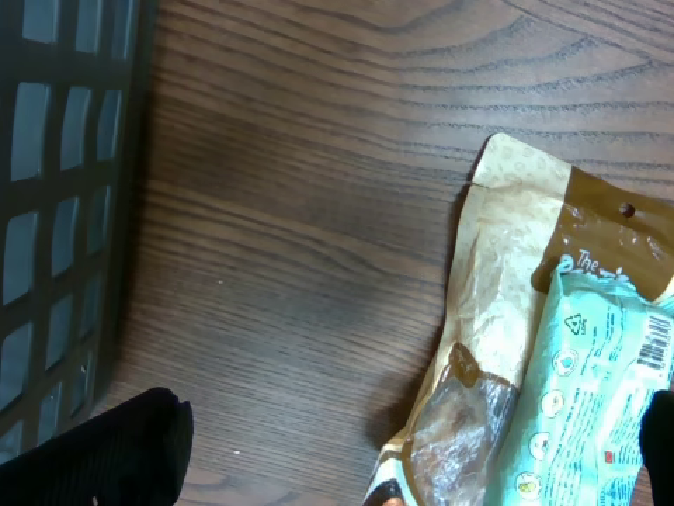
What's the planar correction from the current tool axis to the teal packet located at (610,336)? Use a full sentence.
Aligning the claw with the teal packet located at (610,336) in the gripper frame takes 0.094 m to the right and 0.051 m down.
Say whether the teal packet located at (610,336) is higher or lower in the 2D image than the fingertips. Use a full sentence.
The teal packet located at (610,336) is higher in the 2D image.
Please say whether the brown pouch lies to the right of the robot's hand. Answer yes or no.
Yes
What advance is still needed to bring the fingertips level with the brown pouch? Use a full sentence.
In the gripper's forward direction, the gap from the tips to the brown pouch measures 0.127 m.
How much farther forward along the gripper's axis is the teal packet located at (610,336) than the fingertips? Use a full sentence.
Measured along the approach axis, the fingertips are short of the teal packet located at (610,336) by 0.096 m.
